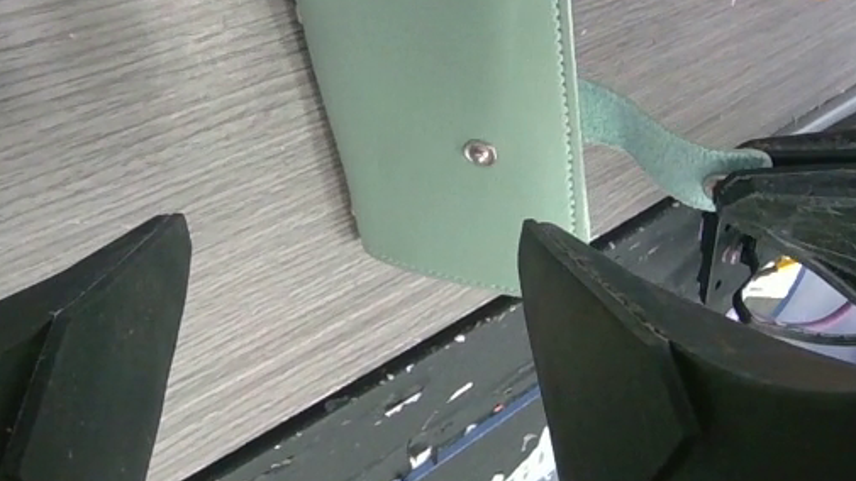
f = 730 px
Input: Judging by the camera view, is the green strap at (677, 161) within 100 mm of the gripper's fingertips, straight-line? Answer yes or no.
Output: Yes.
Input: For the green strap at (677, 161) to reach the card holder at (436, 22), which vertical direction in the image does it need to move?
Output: Up.
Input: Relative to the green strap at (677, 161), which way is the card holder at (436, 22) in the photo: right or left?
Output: Left.
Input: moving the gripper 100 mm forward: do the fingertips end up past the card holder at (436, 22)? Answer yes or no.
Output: Yes.
